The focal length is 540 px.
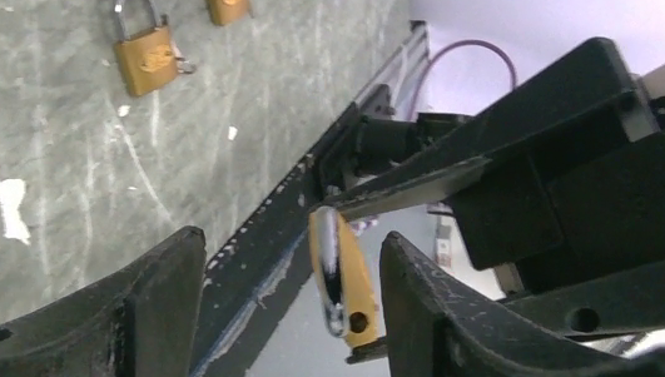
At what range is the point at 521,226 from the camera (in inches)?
8.65

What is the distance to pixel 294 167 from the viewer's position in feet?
1.626

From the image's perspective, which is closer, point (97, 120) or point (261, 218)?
point (97, 120)

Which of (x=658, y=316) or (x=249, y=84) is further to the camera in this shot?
(x=249, y=84)

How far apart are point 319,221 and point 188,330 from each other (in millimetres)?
69

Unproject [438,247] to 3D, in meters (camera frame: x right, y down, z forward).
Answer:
(0.196, 0.109, 1.015)

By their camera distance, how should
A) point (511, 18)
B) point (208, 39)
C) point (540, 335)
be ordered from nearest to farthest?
point (540, 335), point (208, 39), point (511, 18)

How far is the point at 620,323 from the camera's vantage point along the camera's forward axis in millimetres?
176

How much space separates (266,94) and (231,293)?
0.529 ft

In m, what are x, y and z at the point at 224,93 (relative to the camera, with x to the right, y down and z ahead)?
(-0.078, -0.069, 0.388)

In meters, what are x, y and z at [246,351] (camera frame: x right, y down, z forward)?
(-0.072, 0.134, 0.447)

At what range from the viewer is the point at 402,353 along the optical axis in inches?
4.36

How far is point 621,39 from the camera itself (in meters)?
0.698

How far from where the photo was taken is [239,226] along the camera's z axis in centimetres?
42.9

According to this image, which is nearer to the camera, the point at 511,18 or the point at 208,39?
the point at 208,39

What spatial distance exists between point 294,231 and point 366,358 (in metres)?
0.309

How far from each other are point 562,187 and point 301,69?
0.318 metres

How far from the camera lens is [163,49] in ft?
1.016

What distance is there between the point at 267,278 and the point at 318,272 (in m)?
0.289

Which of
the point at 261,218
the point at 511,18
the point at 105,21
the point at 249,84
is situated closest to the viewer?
the point at 105,21

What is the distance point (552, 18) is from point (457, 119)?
300mm

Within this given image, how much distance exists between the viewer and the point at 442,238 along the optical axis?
1.018 m

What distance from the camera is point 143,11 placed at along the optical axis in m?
0.307
